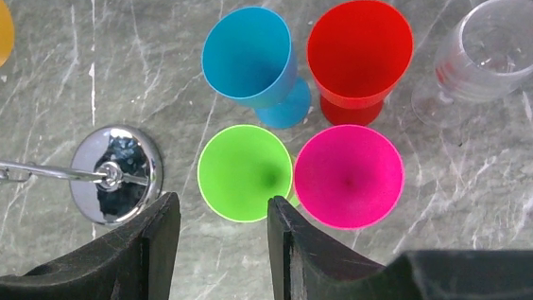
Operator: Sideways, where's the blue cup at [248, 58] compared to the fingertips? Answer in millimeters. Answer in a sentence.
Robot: Laterally, the blue cup at [248, 58] lies away from the gripper tips by 13 mm to the right.
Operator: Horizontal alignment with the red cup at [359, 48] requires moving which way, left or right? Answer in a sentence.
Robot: To center on the red cup at [359, 48], the arm must translate right.
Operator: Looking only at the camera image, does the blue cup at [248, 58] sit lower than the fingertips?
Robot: No.
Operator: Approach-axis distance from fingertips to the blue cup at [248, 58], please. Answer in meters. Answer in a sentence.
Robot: Along the gripper's pointing direction, the blue cup at [248, 58] lies ahead of the fingertips by 0.247 m.
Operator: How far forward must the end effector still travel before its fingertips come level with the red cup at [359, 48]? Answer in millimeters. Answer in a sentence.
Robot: Ignoring sideways offset, the red cup at [359, 48] is ahead of the fingertips along the gripper's pointing direction by 222 mm.
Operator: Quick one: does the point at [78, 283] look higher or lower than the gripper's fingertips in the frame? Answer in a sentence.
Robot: In the frame, the point at [78, 283] appears lower than the gripper's fingertips.
